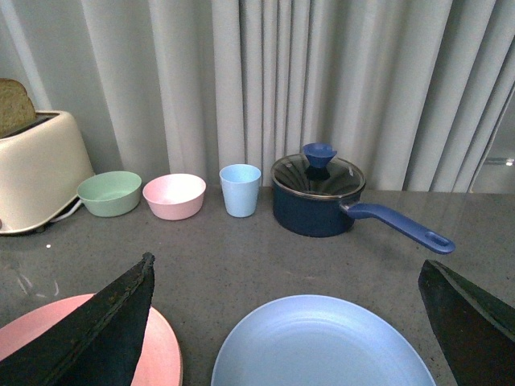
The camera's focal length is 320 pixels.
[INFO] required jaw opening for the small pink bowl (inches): 4.4
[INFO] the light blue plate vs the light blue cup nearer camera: light blue plate
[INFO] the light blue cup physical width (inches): 2.6
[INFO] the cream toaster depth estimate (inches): 21.7
